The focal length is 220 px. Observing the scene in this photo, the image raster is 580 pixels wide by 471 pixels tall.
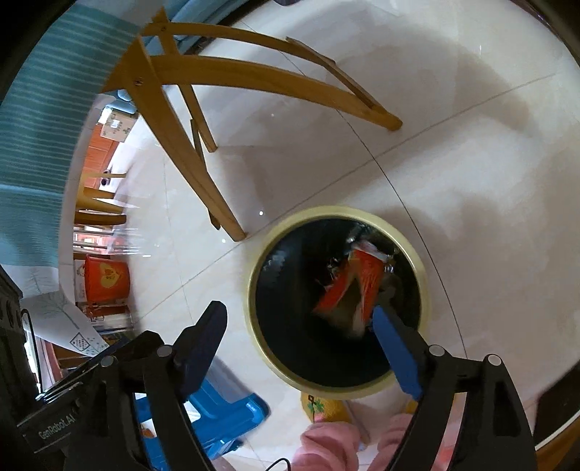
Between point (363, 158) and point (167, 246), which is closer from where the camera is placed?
point (363, 158)

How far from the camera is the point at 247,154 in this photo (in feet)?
2.075

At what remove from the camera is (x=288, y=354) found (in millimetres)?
289

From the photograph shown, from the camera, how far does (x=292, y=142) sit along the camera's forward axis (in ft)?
1.829

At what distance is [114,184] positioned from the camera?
1.463 meters

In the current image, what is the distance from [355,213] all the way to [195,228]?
2.171 feet

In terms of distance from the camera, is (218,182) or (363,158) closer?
(363,158)

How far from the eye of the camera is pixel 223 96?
73.8 cm

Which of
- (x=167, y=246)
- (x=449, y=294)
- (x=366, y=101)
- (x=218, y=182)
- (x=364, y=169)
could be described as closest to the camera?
(x=366, y=101)

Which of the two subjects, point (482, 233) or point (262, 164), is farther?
point (262, 164)

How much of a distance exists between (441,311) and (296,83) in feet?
1.539

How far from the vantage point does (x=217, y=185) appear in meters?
0.688

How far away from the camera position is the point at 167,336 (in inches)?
31.98

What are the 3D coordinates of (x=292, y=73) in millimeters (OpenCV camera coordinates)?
(-8, -219, 215)

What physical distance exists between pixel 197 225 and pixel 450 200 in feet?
2.499

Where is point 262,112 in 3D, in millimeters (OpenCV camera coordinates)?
(-117, -445, 622)

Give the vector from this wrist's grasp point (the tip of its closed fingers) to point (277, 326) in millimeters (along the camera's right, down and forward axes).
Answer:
(-34, 80, 190)

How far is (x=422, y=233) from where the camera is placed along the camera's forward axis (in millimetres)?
401

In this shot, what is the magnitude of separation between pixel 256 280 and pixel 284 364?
11.7cm

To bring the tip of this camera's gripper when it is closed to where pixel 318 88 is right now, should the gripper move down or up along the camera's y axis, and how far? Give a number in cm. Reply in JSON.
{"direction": "up", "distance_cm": 25.6}

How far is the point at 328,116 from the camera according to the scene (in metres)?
0.511

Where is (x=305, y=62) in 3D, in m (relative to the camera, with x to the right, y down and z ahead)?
(0.022, -0.624, 0.550)

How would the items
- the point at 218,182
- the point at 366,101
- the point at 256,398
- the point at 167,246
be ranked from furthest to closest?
the point at 167,246
the point at 218,182
the point at 256,398
the point at 366,101

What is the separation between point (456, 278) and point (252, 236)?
51.1 cm

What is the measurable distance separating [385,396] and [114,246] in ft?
6.187

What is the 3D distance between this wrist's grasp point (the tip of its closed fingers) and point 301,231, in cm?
18.5

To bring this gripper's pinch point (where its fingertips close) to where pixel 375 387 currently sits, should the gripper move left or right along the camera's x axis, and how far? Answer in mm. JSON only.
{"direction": "right", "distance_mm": 83}
